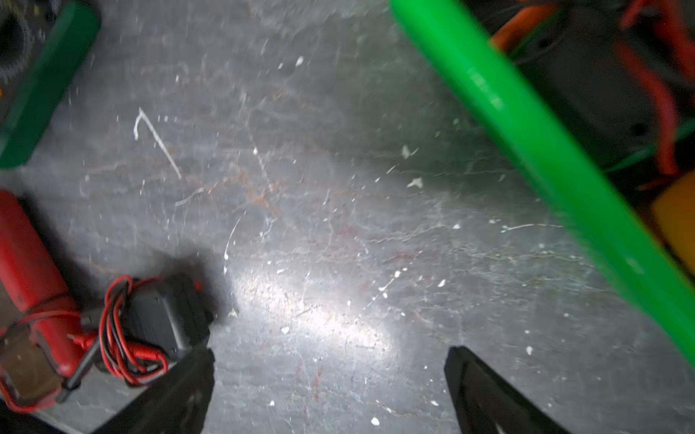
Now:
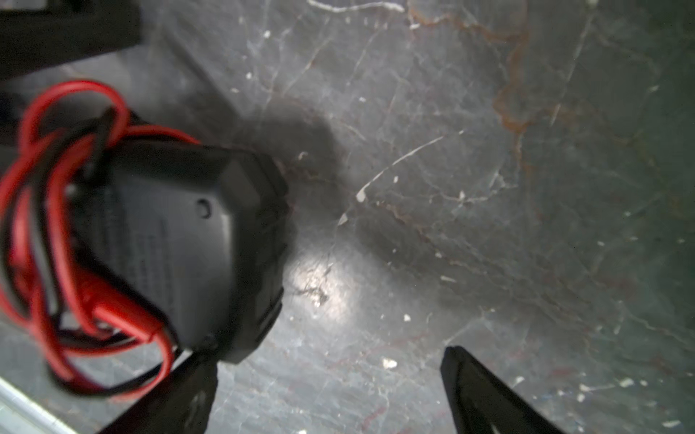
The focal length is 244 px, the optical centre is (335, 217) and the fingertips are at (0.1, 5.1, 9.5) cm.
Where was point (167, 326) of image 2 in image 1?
[162, 350]
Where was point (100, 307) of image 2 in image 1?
[137, 352]
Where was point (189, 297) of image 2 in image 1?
[163, 335]
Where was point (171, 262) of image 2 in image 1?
[153, 324]
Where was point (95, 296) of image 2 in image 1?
[134, 349]
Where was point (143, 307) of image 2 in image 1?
[151, 346]
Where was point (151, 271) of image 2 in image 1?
[148, 331]
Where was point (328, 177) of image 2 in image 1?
[211, 256]
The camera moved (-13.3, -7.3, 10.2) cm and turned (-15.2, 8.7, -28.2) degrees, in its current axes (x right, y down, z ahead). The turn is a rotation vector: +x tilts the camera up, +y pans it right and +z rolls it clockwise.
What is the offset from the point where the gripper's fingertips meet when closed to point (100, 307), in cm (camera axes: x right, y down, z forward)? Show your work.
Same point in image 1: (137, 352)
Lens distortion: small, but non-square pixels can throw off triangulation
Depth ≈ 7.8 cm
Right of the camera ≈ -7.5 cm
Down from the camera ≈ 2.7 cm
Offset = (right, down, depth) − fingertips = (-7.5, 2.7, 7.8) − (0.1, 5.1, 9.5) = (-7.6, -2.4, -1.7) cm
Is that point where the fingertips would close? no
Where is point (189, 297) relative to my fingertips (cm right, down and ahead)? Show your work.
Same point in image 1: (163, 335)
Lens distortion: small, but non-square pixels can throw off triangulation
Depth ≈ 7.9 cm
Right of the camera ≈ -4.7 cm
Down from the camera ≈ 2.4 cm
Offset = (right, down, depth) − fingertips = (-4.7, 2.4, 7.9) − (0.1, 5.1, 9.5) = (-4.8, -2.7, -1.6) cm
Is that point where the fingertips would close? no
